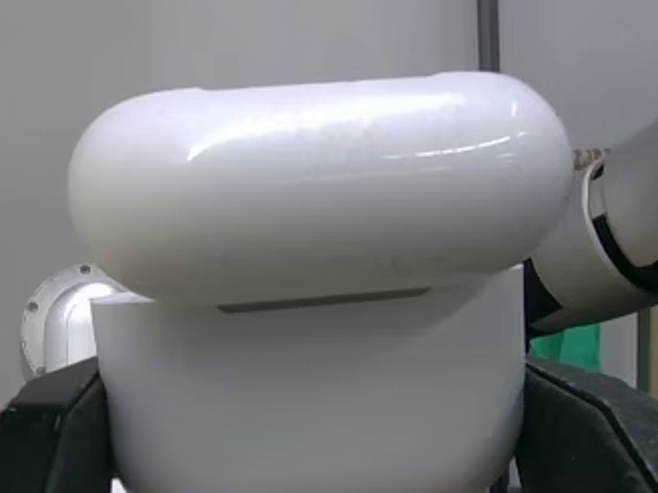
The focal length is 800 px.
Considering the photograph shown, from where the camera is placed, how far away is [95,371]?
0.095m

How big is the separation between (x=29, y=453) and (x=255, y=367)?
27 millimetres

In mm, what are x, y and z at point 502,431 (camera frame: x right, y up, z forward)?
(20, -22, 94)

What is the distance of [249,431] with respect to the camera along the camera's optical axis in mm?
88

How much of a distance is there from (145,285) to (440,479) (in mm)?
41

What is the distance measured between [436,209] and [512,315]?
0.071 ft

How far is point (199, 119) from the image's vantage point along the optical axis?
77 mm

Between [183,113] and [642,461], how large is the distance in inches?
2.09

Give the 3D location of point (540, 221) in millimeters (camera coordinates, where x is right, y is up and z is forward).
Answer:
(21, 2, 83)

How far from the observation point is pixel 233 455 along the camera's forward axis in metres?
0.088

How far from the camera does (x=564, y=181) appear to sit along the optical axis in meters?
0.084

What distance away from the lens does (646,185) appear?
1.061 ft

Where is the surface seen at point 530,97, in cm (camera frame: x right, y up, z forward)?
(2.0, 1.5, 8.5)

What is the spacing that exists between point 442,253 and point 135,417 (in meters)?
0.039

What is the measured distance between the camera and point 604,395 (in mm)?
84

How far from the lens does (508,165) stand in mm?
79

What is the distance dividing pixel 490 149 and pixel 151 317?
0.130ft

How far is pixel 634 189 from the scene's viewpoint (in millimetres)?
327
